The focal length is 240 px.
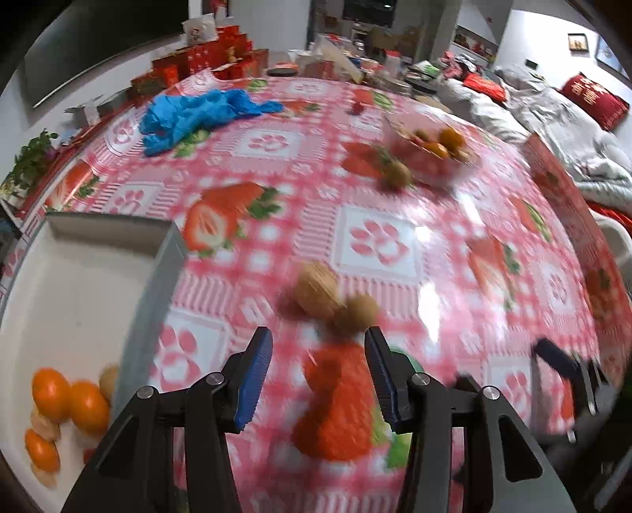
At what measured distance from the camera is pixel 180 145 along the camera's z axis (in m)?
0.245

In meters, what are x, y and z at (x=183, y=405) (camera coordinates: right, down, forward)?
(-0.043, 0.043, 0.060)

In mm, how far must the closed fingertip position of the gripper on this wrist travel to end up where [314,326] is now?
18

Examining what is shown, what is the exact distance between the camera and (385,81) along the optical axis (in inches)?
18.73

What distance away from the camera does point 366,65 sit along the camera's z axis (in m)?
0.860

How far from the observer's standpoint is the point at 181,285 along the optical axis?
0.499 feet

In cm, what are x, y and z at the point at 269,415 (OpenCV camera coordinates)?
(-2.8, 8.1, 11.7)

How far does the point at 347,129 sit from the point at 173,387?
33.6 centimetres

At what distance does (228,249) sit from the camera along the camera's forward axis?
0.562 feet

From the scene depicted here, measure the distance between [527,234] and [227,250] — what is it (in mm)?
345

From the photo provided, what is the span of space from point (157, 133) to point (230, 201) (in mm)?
220

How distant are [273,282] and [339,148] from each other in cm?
18.5

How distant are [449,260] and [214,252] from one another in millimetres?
190

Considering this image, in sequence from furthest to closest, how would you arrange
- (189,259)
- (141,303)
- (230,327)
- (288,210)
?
(288,210) > (189,259) > (230,327) > (141,303)

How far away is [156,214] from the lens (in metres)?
0.184

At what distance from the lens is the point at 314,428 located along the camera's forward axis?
0.116 m

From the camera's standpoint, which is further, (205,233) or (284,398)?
(205,233)

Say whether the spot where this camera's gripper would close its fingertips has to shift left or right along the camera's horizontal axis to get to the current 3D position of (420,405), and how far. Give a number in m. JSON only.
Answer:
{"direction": "right", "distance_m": 0.032}

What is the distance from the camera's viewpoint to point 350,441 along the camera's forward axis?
0.113 m

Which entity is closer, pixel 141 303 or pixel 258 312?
pixel 141 303

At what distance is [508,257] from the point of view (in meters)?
0.200

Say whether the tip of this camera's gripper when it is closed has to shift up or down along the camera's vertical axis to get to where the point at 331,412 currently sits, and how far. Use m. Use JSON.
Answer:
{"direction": "down", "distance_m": 0.046}

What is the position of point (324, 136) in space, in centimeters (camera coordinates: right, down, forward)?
(0.7, -16.5, 26.9)

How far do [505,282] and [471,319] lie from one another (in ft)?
0.223

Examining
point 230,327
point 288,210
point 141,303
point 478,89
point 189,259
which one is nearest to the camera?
point 141,303

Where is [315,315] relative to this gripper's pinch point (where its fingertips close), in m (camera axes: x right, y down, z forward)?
(-0.001, -0.008, 0.014)

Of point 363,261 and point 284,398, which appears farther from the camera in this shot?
point 363,261
